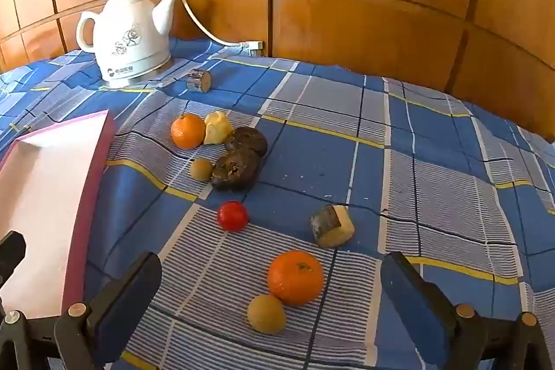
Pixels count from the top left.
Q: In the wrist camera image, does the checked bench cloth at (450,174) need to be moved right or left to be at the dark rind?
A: Left.
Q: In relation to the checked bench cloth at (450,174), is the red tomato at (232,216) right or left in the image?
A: Left.
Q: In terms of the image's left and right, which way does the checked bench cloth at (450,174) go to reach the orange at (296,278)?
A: Left.
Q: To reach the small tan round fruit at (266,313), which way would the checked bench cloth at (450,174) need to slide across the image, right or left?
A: Left.
